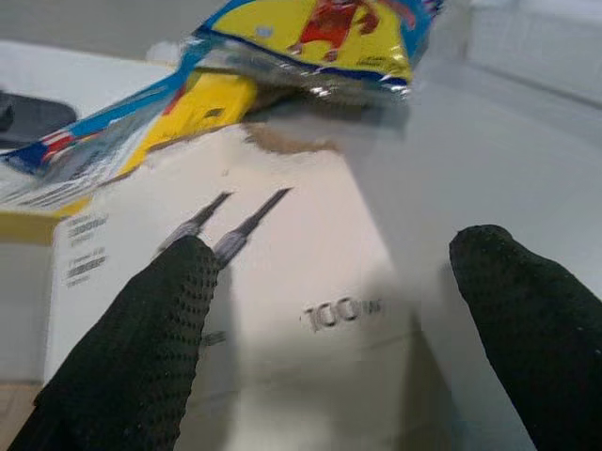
> Pixel x=141, y=319 or pixel x=207, y=212: which one is farther away from the camera? Tell me briefly.
Of pixel x=141, y=319 and pixel x=207, y=212, the one with the larger depth is pixel x=207, y=212.
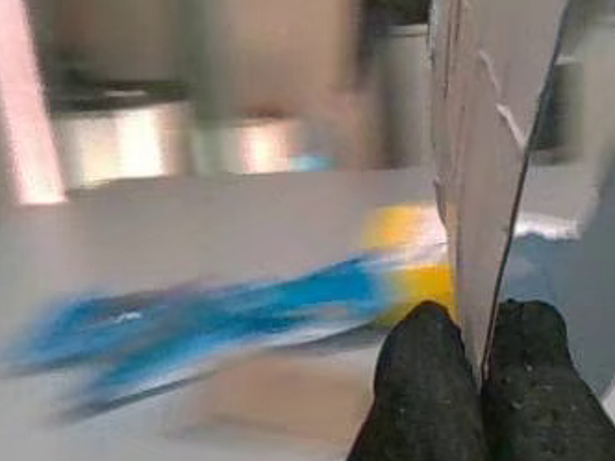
> Pixel x=149, y=378 or pixel x=430, y=428: which one is farther away from the camera? Tell me briefly.
Of pixel x=149, y=378 and pixel x=430, y=428, the one with the larger depth is pixel x=149, y=378.
